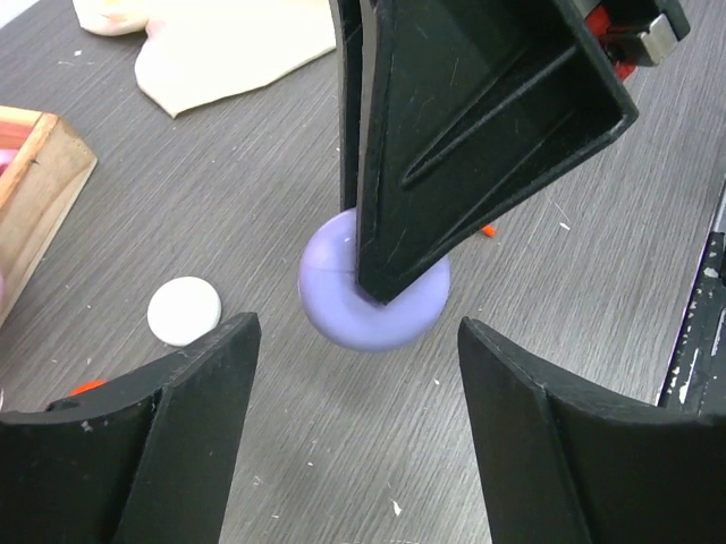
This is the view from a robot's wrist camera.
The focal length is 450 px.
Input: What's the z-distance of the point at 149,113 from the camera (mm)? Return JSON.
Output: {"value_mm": 408}
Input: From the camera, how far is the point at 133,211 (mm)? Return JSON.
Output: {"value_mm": 360}
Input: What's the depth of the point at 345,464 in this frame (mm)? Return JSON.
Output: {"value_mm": 271}
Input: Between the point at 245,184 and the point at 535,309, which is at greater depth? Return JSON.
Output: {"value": "point at 245,184"}
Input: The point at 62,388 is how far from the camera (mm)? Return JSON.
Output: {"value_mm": 297}
